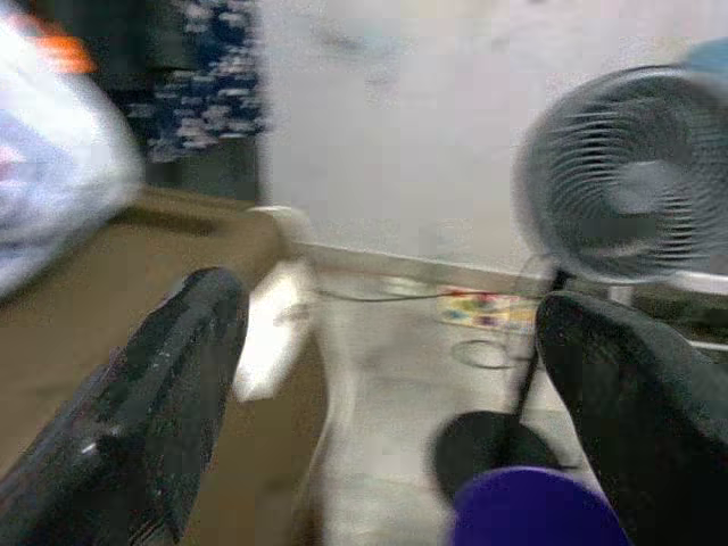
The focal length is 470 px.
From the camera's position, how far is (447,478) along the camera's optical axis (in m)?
0.908

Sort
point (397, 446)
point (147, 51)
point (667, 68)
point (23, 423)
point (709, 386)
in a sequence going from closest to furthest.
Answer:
1. point (709, 386)
2. point (23, 423)
3. point (667, 68)
4. point (147, 51)
5. point (397, 446)

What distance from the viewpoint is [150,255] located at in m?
0.311

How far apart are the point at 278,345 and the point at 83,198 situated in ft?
0.520

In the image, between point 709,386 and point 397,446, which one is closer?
point 709,386

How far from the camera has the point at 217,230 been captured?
32.9cm

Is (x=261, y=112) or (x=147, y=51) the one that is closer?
(x=147, y=51)

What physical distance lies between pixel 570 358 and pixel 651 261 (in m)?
0.583

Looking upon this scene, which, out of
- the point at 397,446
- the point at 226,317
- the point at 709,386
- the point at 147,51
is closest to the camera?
the point at 709,386

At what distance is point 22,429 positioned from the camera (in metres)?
0.187

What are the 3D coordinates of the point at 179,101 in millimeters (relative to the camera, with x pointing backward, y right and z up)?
(-887, -360, 329)

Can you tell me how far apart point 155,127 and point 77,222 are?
630 millimetres

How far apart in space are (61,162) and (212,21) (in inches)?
31.43

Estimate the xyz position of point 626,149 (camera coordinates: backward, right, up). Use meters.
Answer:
(-0.541, 0.306, 0.145)

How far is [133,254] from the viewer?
12.26 inches

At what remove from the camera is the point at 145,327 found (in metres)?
0.072

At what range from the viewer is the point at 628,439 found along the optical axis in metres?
0.070

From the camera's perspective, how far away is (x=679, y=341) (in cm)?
7.0

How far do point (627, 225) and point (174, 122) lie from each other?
792 millimetres

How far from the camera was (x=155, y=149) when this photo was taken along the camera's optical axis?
34.05 inches

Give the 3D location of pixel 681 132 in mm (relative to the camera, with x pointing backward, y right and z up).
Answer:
(-532, 365, 163)

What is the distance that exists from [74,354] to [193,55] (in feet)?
2.846

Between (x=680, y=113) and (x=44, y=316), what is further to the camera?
(x=680, y=113)
